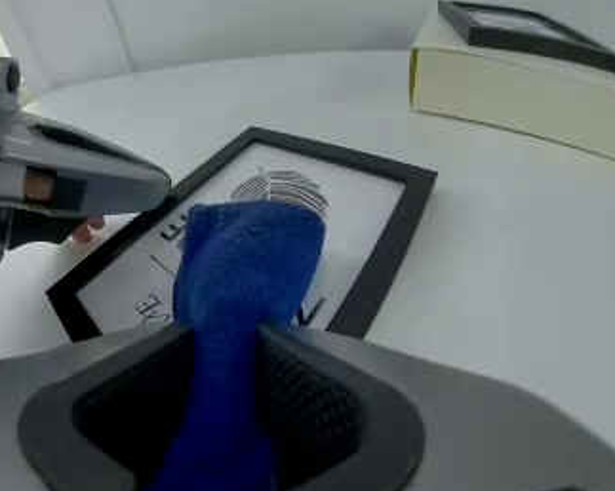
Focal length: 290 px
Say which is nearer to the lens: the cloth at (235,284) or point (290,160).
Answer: the cloth at (235,284)
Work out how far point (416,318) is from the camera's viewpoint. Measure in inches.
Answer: approximately 5.5 in
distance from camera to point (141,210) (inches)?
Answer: approximately 5.9 in
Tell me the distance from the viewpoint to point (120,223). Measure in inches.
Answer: approximately 6.9 in
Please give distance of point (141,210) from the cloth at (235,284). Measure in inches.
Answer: approximately 3.4 in
